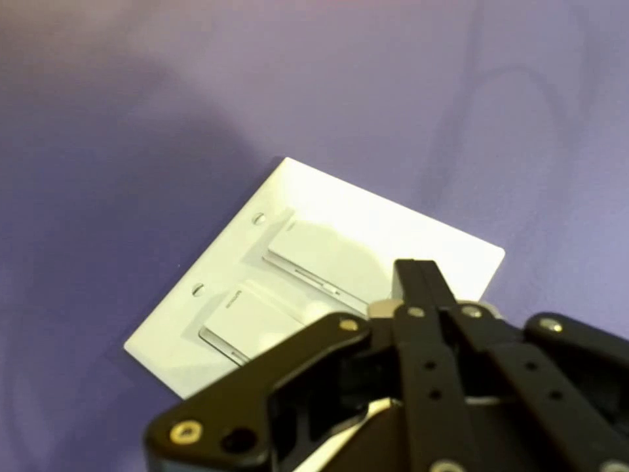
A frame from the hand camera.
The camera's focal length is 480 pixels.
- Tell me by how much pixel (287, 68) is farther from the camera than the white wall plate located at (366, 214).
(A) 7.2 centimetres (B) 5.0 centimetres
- A
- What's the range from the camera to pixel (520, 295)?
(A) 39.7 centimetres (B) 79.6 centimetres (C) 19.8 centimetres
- C
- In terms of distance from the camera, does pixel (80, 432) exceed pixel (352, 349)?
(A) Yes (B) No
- A
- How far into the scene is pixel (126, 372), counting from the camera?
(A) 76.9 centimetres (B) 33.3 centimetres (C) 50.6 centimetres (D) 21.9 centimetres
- D
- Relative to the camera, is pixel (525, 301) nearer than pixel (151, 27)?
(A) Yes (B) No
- A
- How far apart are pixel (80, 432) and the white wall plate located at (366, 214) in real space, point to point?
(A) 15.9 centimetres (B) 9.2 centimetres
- A
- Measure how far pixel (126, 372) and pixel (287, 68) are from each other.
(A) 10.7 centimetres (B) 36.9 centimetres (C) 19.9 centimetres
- C
